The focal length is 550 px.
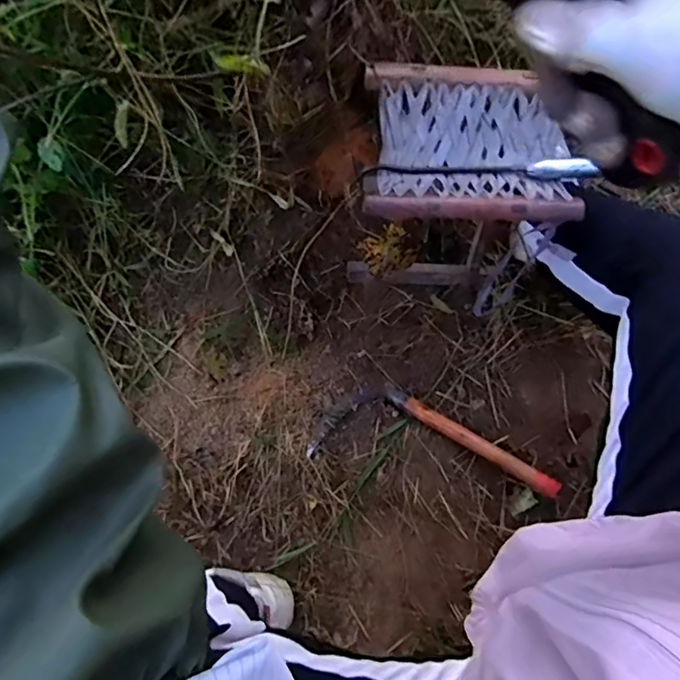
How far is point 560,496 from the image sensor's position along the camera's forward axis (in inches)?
30.92

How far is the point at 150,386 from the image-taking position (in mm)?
918

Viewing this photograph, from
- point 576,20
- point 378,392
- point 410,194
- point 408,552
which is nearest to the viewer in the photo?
point 576,20

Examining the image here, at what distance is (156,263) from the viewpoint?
1009mm

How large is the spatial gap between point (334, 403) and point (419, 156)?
0.386 meters

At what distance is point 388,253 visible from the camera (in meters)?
0.751

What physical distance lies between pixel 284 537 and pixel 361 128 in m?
0.684

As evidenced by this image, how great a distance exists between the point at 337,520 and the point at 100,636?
0.676 m

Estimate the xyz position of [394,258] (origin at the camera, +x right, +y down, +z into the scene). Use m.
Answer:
(0.075, -0.111, 0.758)

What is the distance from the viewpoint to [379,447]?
843 mm

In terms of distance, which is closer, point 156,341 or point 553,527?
point 553,527

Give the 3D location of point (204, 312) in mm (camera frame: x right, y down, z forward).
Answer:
(-234, -46, 969)

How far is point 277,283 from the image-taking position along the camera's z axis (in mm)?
974

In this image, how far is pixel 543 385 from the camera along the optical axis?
33.54 inches

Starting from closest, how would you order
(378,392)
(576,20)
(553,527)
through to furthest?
1. (576,20)
2. (553,527)
3. (378,392)

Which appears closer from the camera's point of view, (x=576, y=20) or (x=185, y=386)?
(x=576, y=20)

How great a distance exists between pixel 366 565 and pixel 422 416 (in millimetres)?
233

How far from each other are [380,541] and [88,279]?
2.158 feet

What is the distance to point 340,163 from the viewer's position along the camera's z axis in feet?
3.325

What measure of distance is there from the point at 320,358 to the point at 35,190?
549 mm

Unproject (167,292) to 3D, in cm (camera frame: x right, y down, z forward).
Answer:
(-30.4, -8.3, 99.0)

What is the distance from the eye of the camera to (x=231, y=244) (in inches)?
38.41

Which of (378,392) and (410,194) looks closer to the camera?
(410,194)
